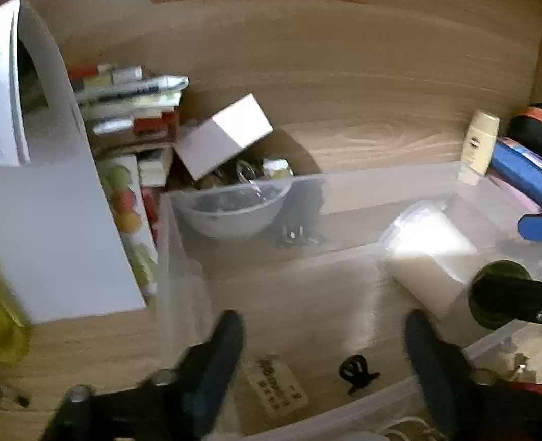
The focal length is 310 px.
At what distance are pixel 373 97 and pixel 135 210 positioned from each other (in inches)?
10.33

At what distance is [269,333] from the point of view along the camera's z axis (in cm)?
19.8

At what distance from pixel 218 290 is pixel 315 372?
96 mm

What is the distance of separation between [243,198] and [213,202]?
21 millimetres

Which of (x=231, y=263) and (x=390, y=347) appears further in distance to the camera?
(x=231, y=263)

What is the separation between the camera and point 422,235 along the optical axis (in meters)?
0.181

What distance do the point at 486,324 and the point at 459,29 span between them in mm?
340

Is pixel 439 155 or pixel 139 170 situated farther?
pixel 439 155

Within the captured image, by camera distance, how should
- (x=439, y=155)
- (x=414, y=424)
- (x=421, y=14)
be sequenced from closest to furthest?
(x=414, y=424)
(x=421, y=14)
(x=439, y=155)

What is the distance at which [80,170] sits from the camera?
0.154 metres

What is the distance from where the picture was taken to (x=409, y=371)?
0.542ft

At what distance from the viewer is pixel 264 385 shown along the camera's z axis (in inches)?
5.98

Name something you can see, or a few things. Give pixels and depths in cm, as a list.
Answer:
- black clip [358,373]: 16.1 cm
- small label block [277,386]: 15.1 cm

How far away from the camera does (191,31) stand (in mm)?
236

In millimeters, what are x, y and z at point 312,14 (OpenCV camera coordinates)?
(31, -195, 248)

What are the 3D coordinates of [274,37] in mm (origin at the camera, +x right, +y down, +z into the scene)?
(-4, -169, 256)

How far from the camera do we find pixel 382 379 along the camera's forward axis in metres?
0.163

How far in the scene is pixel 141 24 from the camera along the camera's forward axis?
21.9 centimetres
